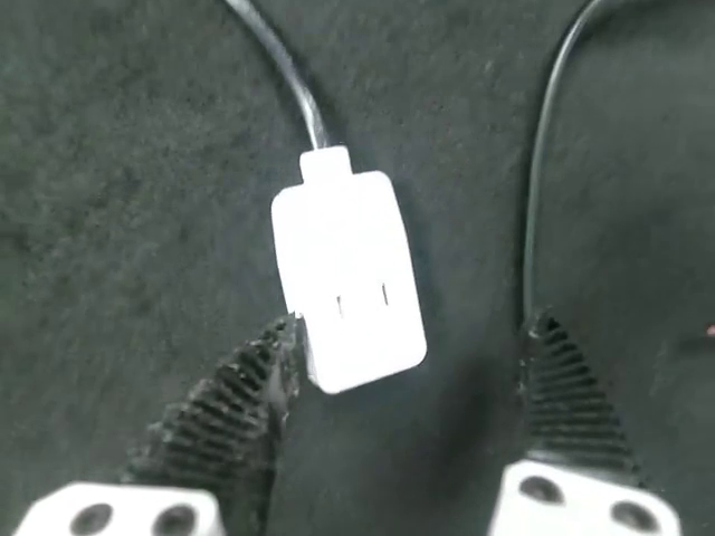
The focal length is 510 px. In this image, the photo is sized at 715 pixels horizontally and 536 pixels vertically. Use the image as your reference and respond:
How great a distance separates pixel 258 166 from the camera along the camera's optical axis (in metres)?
0.140

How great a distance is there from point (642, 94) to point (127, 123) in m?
0.145

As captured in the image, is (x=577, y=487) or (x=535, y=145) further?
(x=535, y=145)

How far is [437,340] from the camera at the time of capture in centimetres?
15.4

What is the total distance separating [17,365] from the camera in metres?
0.143

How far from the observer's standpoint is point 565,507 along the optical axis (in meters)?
0.072

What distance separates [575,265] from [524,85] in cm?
5.5

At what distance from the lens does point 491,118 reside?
144 mm

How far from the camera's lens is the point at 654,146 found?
0.493ft

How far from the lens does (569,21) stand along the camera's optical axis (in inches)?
5.60

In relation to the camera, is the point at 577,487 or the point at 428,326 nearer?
the point at 577,487

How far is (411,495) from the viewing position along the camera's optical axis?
16.1 cm

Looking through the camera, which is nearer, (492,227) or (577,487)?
(577,487)

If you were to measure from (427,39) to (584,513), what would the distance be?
0.118 meters

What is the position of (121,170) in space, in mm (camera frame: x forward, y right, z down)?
(137, -62, -24)

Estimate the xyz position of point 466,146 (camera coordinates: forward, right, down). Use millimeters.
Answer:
(145, 33, -33)
